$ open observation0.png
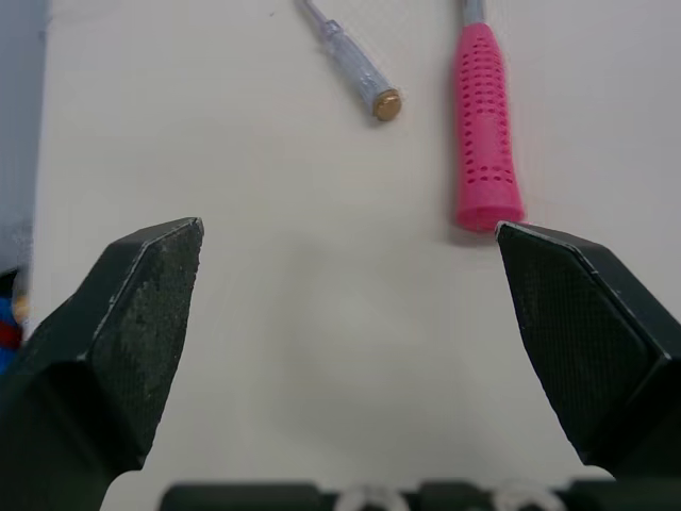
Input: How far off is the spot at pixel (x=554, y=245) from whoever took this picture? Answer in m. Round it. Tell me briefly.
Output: 0.08m, roughly.
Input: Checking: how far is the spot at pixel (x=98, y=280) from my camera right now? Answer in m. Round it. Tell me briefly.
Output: Its depth is about 0.06m.
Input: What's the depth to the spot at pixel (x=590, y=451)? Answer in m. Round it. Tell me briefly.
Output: The depth is 0.07m.
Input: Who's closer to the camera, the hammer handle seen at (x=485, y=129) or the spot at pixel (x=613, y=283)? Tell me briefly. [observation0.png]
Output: The spot at pixel (x=613, y=283) is closest.
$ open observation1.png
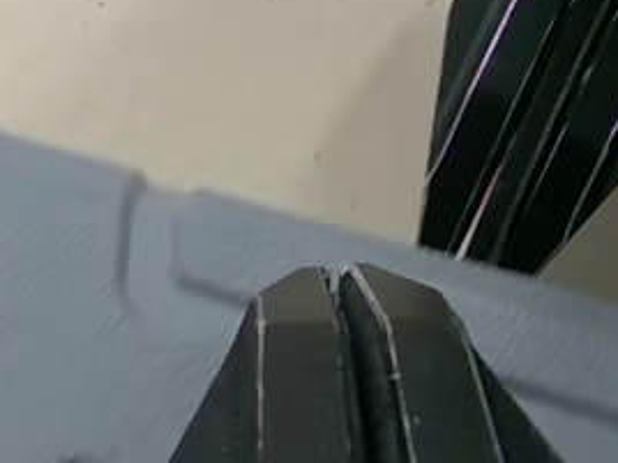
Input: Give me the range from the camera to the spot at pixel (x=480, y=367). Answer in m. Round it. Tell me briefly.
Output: The camera is 0.07m from the spot at pixel (x=480, y=367).
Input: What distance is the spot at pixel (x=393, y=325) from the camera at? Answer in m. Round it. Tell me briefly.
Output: I'd say 0.07m.
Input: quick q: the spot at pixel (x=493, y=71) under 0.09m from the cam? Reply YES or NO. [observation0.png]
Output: NO.
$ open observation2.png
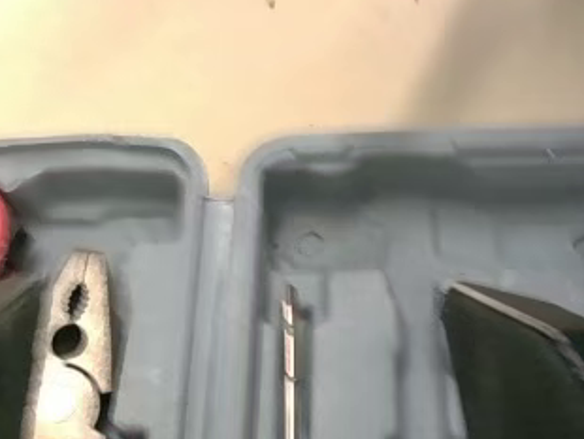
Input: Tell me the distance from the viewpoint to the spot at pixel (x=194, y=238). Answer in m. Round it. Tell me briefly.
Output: It's 0.18m away.
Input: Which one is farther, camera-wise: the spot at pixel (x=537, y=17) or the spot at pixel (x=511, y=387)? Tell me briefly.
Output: Probably the spot at pixel (x=537, y=17).
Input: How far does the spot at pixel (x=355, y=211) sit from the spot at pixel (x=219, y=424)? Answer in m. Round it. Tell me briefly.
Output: I'd say 0.07m.
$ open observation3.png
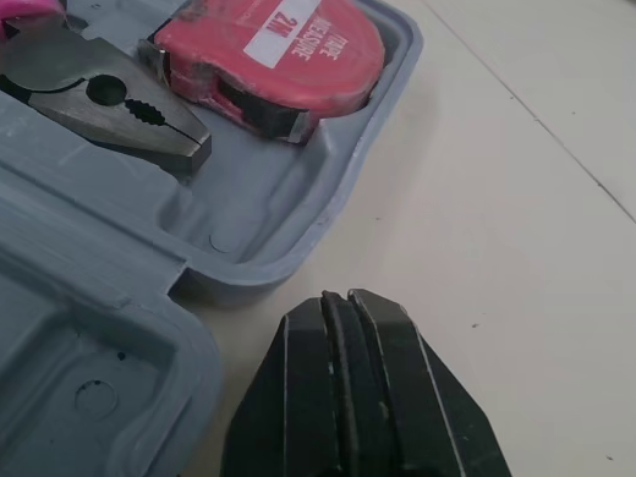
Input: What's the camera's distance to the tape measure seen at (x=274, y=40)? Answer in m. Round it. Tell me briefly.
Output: I'd estimate 0.13m.
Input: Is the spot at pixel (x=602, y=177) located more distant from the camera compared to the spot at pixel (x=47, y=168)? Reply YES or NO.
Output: YES.
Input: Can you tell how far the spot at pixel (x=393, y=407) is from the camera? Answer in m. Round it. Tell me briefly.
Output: Roughly 0.06m from the viewpoint.
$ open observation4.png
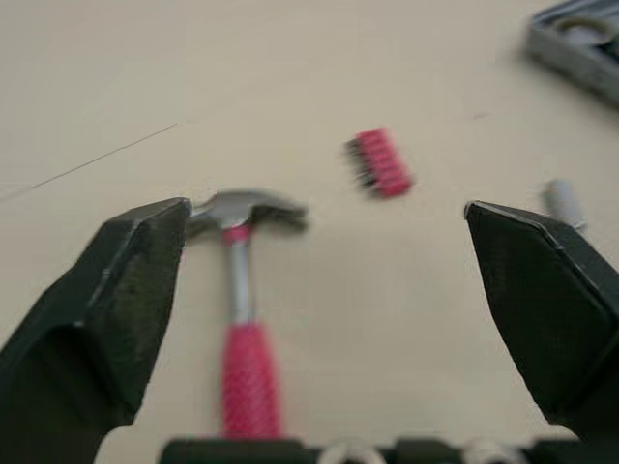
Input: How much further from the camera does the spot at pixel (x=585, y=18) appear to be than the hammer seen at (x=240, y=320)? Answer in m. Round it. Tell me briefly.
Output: Looks like 0.08m.
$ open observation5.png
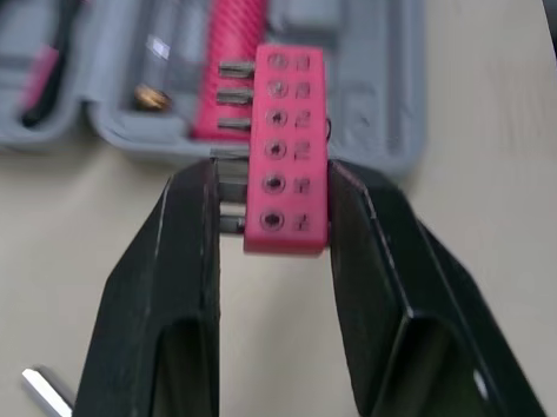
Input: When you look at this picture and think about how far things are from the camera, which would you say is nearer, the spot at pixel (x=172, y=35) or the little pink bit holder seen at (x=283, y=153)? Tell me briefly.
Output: The closer one is the little pink bit holder seen at (x=283, y=153).
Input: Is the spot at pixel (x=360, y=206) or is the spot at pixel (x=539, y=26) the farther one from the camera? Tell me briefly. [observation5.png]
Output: The spot at pixel (x=539, y=26) is further away.
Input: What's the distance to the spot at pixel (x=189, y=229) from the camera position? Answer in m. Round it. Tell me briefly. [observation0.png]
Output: It's roughly 0.09m from the lens.
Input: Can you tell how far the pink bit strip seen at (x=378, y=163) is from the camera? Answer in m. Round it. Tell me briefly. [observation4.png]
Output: 0.22m.
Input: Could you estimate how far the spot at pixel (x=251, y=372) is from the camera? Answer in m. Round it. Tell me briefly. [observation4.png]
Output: Roughly 0.15m.
